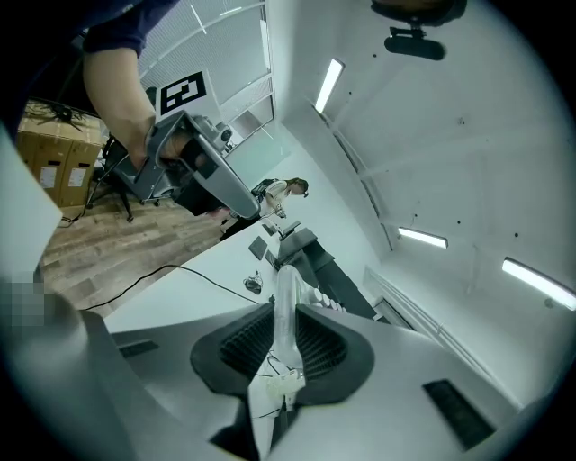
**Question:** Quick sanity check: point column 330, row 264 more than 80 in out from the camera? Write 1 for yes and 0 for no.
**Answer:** 0

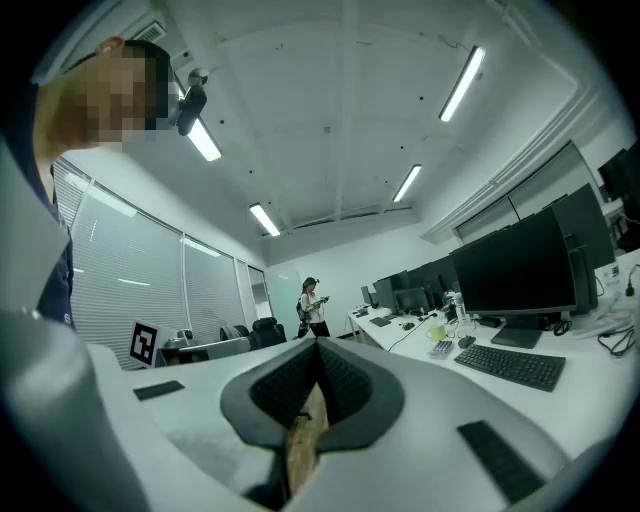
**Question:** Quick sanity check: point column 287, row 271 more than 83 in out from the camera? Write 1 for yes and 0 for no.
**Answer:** 1

